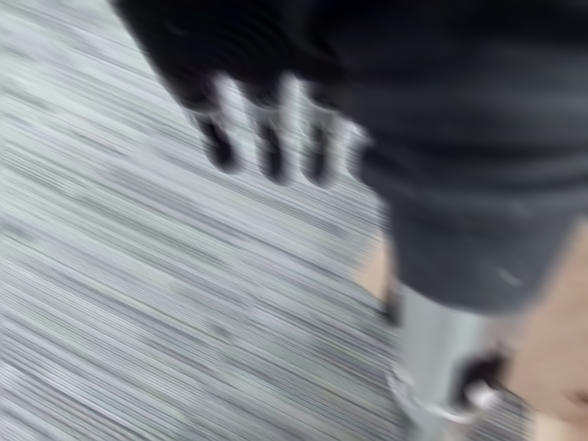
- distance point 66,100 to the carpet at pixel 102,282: 57.9 cm.
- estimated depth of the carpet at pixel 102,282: 59.4 cm.
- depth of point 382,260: 52.2 cm.
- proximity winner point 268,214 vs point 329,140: Point 329,140.
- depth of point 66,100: 86.8 cm.
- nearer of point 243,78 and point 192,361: Point 243,78.
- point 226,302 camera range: 60.8 cm.
